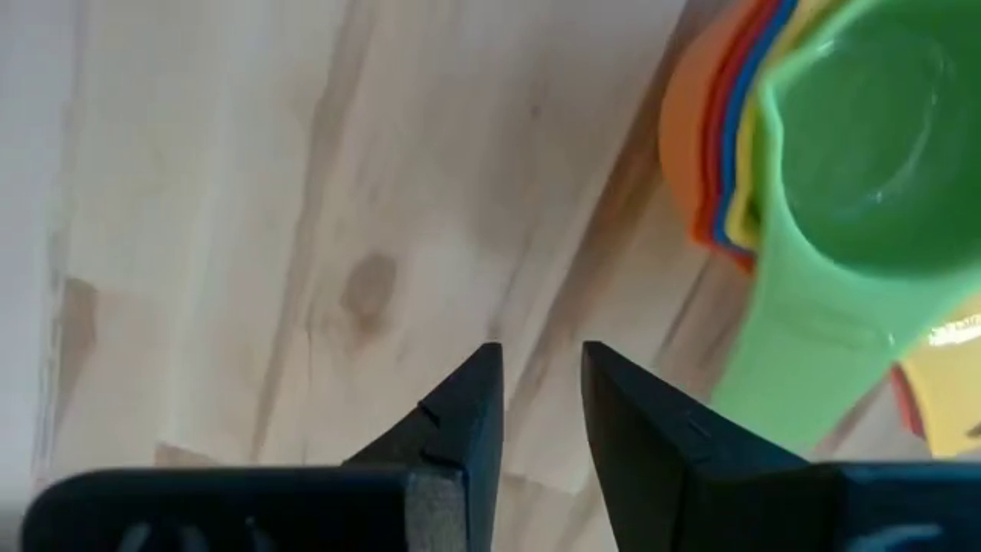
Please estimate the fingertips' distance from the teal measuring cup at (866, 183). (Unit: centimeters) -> 8.7 centimeters
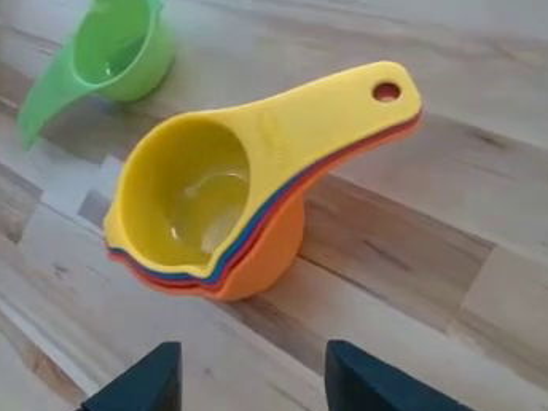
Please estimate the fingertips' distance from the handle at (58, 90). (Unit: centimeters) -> 28.0 centimeters
